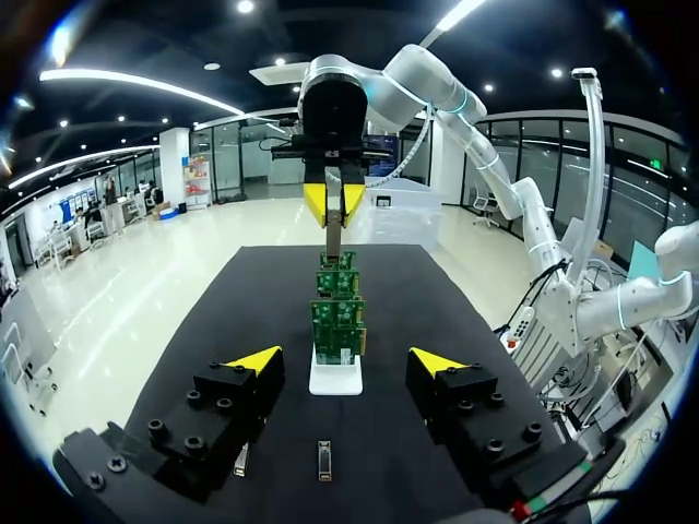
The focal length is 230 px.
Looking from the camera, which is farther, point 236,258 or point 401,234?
point 401,234

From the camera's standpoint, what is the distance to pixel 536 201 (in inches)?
23.41

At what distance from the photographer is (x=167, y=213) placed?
4.24m

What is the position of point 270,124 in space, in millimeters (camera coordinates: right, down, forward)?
(-1984, -3425, 4581)

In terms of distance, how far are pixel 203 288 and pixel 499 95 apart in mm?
5234

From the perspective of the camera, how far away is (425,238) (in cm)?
267.7

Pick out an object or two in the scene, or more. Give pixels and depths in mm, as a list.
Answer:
- optical module [332, 235]: 215 mm

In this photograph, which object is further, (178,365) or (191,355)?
(191,355)

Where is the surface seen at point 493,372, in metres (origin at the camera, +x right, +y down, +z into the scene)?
(0.253, 0.192, 0.323)

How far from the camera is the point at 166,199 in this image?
4.42m

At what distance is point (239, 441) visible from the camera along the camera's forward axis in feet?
0.16

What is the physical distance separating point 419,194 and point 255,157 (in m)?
4.52

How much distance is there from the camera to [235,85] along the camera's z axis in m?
2.82

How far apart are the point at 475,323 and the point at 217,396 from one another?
1.698ft

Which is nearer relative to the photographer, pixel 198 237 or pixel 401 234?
pixel 401 234

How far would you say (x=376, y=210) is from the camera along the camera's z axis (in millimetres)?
2462

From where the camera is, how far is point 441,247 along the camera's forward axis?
316.1 centimetres

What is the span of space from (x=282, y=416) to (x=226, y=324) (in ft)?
0.82
